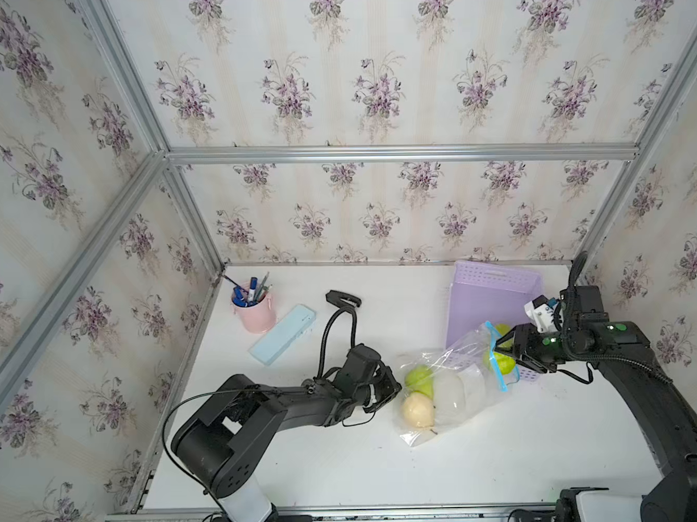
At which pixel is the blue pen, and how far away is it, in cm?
(253, 281), 101.7 cm
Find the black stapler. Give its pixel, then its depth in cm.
(335, 298), 111.7 cm
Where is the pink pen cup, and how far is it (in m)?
(261, 317), 1.028 m
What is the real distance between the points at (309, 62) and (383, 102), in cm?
18.2
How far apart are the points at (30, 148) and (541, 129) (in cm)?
104.1
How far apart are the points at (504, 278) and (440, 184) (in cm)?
33.8
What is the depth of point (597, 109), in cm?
91.1
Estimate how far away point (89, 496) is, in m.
0.737
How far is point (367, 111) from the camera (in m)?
0.916
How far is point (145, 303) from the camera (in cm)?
91.5
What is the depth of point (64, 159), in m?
0.682
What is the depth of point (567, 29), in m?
0.794
